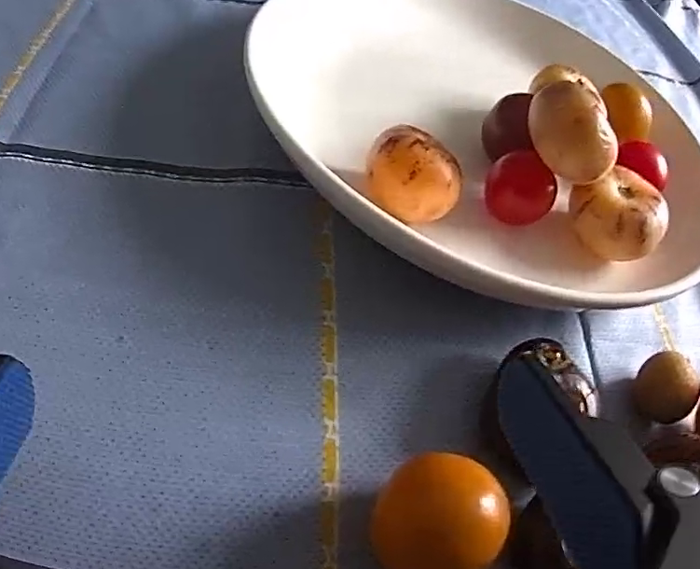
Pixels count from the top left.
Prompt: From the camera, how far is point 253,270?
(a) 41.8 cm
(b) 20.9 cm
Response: (b)

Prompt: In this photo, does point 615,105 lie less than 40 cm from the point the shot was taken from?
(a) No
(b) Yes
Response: (b)

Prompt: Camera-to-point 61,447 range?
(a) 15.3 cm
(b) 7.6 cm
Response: (a)

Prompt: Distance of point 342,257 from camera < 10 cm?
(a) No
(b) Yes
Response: (a)

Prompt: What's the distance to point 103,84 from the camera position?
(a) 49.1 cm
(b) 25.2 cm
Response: (b)

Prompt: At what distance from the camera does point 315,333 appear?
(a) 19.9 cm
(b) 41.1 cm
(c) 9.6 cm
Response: (a)

